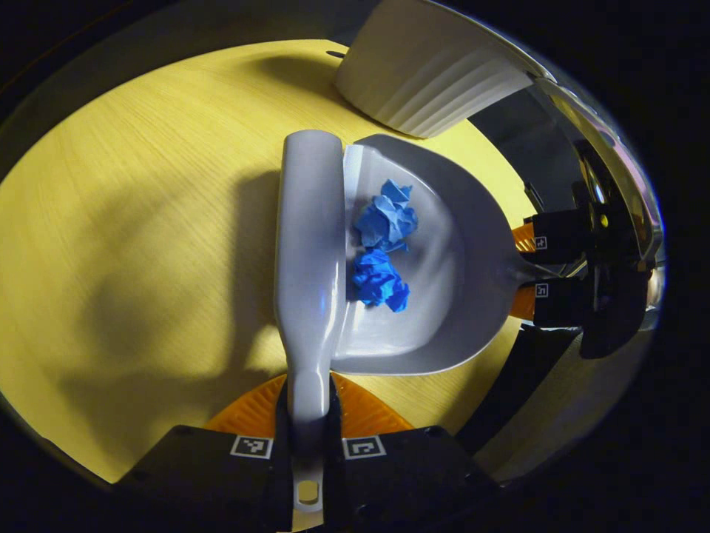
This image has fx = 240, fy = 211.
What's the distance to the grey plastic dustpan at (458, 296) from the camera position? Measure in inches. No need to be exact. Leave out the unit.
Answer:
8
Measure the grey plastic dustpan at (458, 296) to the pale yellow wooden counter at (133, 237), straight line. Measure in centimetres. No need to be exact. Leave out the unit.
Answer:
29
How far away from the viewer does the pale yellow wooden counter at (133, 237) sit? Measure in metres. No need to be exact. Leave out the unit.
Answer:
0.12
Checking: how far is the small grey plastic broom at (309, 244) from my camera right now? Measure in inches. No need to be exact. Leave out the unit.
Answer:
4
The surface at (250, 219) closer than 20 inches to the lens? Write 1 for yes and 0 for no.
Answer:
1
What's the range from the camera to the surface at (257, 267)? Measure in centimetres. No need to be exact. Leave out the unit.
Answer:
16
